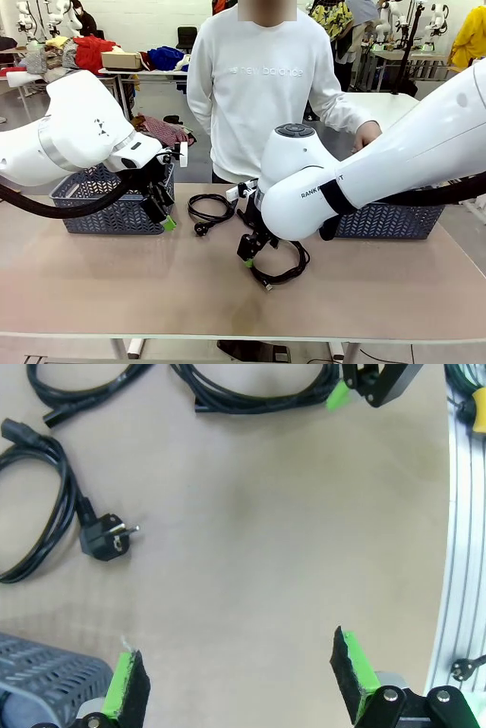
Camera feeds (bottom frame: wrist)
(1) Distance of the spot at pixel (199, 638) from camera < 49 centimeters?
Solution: Yes
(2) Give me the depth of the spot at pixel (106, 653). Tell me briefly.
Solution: It's 29.2 centimeters away.
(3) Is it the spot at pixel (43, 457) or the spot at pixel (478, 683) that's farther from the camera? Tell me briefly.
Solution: I'd go with the spot at pixel (478, 683).
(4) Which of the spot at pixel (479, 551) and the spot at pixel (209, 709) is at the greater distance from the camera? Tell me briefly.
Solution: The spot at pixel (479, 551) is more distant.
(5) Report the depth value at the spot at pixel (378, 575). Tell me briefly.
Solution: Its depth is about 29.7 centimeters.
